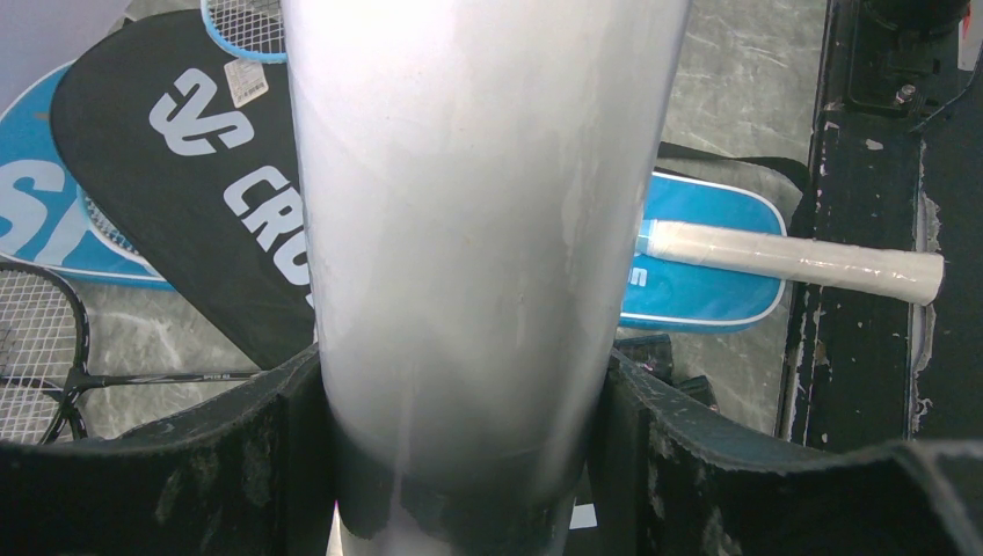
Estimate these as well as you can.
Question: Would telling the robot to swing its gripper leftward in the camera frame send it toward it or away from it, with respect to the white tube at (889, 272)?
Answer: Away from it

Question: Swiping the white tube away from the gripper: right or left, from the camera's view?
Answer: Right

